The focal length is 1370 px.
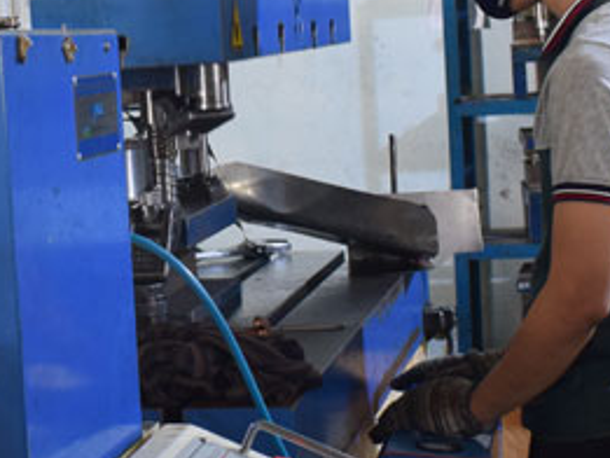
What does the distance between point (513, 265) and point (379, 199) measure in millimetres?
2083

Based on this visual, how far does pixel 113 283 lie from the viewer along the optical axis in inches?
43.9

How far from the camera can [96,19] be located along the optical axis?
153 centimetres

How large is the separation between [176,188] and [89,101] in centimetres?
76

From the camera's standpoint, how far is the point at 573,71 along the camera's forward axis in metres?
1.36

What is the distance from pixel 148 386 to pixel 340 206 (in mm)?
761

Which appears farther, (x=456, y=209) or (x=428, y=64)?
(x=428, y=64)

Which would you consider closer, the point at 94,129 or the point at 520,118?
the point at 94,129

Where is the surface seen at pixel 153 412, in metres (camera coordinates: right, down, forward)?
(-0.16, 0.20, 1.49)

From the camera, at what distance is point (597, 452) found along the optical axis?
146cm

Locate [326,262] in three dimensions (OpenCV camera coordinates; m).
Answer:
(0.03, 0.06, 2.33)

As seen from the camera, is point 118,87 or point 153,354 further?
point 153,354

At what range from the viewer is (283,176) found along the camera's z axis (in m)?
2.28

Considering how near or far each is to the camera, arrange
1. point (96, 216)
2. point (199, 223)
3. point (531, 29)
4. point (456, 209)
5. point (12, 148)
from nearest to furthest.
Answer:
point (12, 148) → point (96, 216) → point (199, 223) → point (456, 209) → point (531, 29)

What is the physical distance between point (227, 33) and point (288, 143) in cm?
276

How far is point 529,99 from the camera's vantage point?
3.73 m

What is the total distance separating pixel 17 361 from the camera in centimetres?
93

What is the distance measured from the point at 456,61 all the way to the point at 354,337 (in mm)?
2019

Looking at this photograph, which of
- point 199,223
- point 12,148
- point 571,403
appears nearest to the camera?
point 12,148

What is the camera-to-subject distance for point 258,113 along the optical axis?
427 centimetres

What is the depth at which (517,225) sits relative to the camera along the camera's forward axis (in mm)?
4180

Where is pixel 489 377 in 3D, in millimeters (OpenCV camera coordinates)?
(197, 158, 1498)

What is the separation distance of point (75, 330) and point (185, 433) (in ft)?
0.63
